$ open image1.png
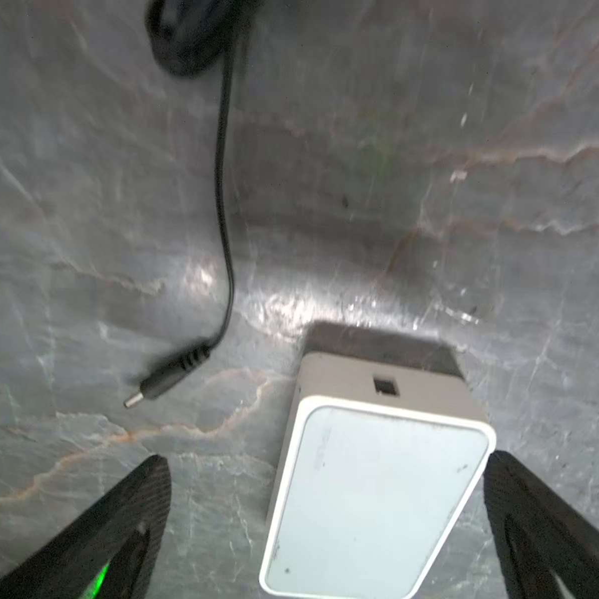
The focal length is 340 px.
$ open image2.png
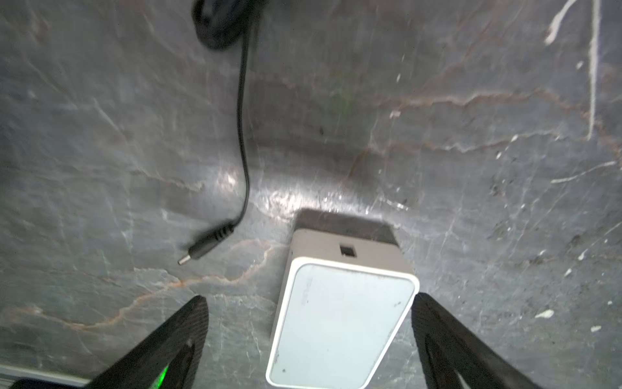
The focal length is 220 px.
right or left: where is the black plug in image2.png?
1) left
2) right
1)

